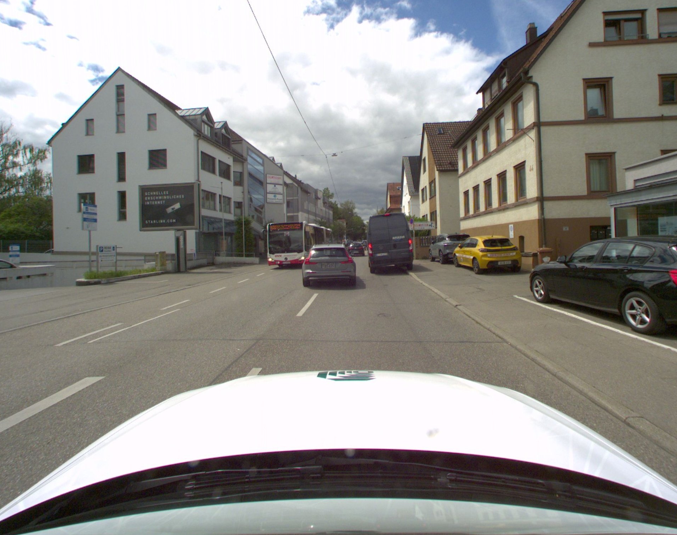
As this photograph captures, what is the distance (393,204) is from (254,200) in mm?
37794

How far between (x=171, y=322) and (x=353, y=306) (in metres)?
3.94

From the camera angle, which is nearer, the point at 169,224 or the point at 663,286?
the point at 663,286

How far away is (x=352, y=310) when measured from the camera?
305 inches

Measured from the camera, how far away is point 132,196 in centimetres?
2810

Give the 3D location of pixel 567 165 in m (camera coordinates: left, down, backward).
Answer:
(-8.76, -3.88, -12.91)

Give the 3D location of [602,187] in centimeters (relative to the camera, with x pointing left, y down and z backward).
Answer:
(-1034, -313, -1324)

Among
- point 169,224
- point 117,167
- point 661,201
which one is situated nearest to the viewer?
point 661,201

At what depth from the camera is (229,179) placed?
111ft

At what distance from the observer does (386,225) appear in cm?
1570

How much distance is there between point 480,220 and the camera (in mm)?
19372

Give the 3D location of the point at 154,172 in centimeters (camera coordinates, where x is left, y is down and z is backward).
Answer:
(1507, -775, -2774)

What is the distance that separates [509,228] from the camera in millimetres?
15622

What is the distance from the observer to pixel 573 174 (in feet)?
42.4

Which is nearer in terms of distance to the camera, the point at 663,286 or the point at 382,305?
the point at 663,286

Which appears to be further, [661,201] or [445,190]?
[445,190]

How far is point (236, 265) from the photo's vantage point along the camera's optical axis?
25274mm

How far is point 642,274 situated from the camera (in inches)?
200

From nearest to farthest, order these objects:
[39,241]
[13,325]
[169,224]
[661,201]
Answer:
[13,325], [661,201], [169,224], [39,241]

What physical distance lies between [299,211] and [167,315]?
54.3 m

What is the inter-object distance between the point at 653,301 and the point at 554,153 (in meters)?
10.1

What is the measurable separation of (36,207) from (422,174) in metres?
47.0

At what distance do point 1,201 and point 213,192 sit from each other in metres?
38.0
